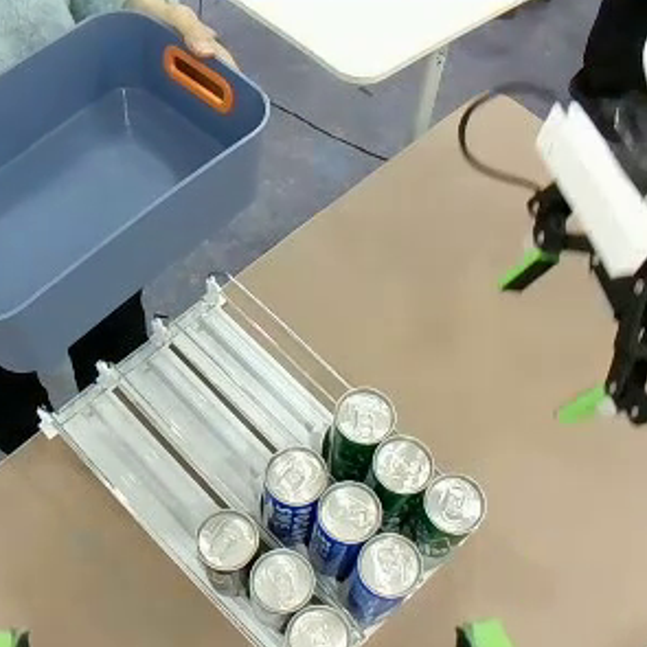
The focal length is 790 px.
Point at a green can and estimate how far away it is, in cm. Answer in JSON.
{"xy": [402, 470], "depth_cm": 63.3}
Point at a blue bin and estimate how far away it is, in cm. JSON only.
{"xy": [104, 156], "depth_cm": 66.0}
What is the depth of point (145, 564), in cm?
74.0
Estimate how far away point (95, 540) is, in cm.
74.9
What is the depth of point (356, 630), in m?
0.693
